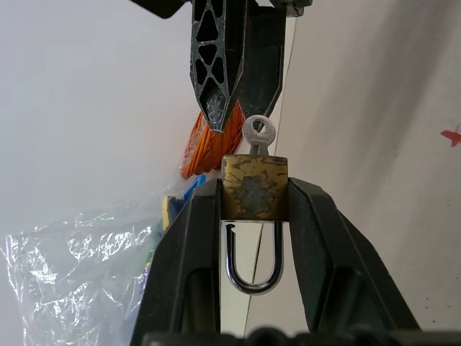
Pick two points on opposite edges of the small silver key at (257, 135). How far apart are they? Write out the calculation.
Physical span ≈ 1.3 cm
Endpoints: (243, 135), (275, 135)
Apparent span = 275 − 243 = 32 px
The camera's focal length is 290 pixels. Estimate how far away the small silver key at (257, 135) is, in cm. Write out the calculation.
Depth = focal length × physical span / apparent span = 290 × 1.3 / 32 = 11.8 cm
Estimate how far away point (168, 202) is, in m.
0.555
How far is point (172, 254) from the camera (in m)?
0.064
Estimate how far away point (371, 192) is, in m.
0.183
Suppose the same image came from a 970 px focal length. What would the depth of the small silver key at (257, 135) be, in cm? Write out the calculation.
Depth = focal length × physical span / apparent span = 970 × 1.3 / 32 = 39.4 cm
